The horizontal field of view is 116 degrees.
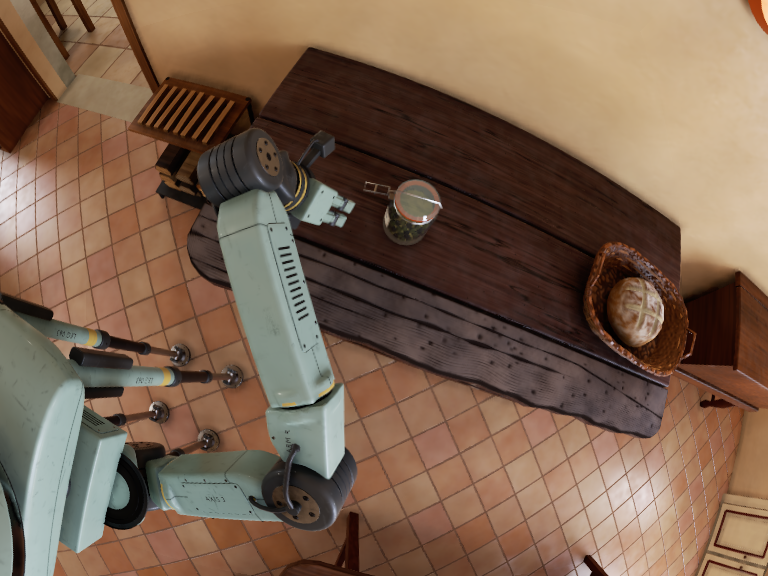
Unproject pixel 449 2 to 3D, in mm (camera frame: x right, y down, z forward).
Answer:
(149, -650, 686)

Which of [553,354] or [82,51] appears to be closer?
[553,354]

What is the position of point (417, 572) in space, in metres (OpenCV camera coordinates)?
(0.152, 1.289, 1.380)

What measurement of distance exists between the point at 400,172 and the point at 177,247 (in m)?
1.193

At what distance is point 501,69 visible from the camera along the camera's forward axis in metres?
0.821

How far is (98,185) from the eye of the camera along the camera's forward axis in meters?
1.544

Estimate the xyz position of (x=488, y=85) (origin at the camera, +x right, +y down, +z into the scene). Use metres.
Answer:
(0.279, -0.541, 0.889)

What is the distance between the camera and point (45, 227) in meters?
1.441

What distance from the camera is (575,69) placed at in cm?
72.4

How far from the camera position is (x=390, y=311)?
2.627ft

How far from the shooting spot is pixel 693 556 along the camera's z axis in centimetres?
157.0

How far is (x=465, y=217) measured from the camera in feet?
2.889

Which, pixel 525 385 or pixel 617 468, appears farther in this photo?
pixel 617 468

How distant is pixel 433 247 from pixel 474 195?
0.607ft

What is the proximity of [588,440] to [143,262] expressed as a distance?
234.6 cm

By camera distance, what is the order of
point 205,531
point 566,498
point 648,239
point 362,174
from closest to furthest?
point 362,174 → point 648,239 → point 205,531 → point 566,498

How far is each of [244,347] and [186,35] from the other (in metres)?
1.242

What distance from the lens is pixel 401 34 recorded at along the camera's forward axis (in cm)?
82.2

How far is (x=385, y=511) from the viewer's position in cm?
143.5

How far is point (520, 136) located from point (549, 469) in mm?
1509

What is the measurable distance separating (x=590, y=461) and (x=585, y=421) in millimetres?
1111

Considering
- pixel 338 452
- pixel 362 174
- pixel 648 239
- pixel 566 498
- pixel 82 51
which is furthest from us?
pixel 82 51
